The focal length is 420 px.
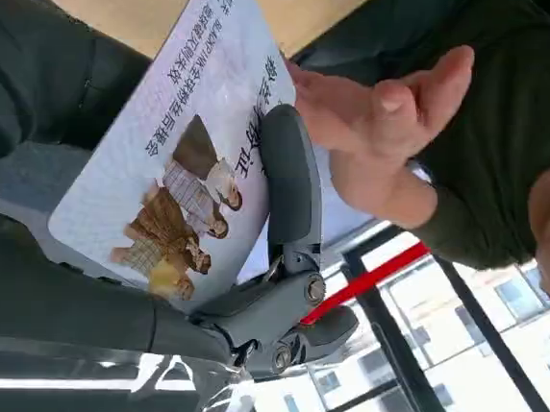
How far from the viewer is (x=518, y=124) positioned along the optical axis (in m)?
0.644

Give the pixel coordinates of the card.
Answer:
(184, 159)

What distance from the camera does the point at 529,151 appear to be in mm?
635

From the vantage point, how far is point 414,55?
862 millimetres

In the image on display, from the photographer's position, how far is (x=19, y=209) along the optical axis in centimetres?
168.2
